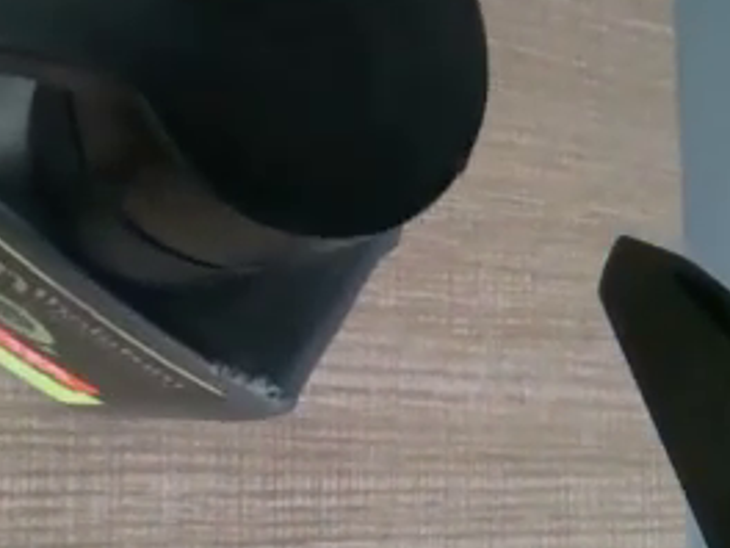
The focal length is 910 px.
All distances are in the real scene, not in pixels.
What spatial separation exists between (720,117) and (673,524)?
1.404 m

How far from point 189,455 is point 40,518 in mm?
35

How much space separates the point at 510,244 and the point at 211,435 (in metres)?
0.096

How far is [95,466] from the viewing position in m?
0.176

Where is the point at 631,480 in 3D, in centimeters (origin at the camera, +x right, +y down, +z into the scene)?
(6.9, 5.5, 25.5)

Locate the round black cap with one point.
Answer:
(302, 31)

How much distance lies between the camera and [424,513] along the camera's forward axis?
0.717 feet

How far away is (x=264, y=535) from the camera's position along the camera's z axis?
0.640 feet

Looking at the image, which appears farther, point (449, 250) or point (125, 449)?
point (449, 250)

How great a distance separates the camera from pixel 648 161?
274mm

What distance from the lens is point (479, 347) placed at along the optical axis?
23.3cm

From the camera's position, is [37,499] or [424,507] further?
[424,507]

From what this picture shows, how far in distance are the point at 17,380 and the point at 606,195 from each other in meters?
0.168

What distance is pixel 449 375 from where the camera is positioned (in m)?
0.227

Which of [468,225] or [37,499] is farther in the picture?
[468,225]

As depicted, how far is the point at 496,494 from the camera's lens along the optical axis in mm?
230

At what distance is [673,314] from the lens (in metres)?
0.117

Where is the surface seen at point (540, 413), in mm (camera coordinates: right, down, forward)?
(43, 36, 241)
